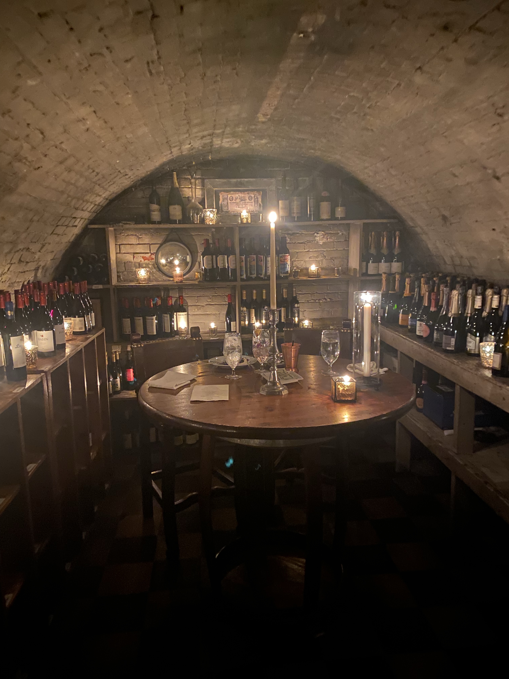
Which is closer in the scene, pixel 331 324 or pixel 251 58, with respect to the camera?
pixel 251 58

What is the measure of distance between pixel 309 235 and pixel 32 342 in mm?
2734

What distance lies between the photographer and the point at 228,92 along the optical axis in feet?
8.61

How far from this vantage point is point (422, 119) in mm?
2404

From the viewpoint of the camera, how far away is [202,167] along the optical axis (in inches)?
162

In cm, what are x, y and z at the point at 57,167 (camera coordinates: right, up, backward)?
(-104, 91, -248)

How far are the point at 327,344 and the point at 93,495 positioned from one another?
1.84 meters

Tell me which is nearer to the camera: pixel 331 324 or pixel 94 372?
pixel 94 372

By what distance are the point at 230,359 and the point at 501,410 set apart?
1.89 m

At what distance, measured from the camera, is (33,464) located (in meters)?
2.05

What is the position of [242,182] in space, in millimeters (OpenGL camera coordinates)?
(-108, 1390, -4180)

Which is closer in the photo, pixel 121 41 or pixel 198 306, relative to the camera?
pixel 121 41

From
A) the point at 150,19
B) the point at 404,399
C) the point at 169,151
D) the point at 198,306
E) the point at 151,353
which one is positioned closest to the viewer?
the point at 150,19

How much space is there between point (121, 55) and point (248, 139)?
6.16ft

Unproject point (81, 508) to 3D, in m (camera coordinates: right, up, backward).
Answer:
(-1.02, -1.00, -2.78)

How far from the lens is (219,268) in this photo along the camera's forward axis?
4059 millimetres

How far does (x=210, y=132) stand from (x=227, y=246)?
0.94 metres

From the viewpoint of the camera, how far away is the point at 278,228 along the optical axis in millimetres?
4172

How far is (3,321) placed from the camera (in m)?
2.24

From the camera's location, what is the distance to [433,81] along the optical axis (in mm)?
2037

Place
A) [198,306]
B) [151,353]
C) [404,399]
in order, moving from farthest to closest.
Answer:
1. [198,306]
2. [151,353]
3. [404,399]

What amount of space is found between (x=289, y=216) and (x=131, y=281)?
1.49m

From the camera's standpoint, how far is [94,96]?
80.9 inches
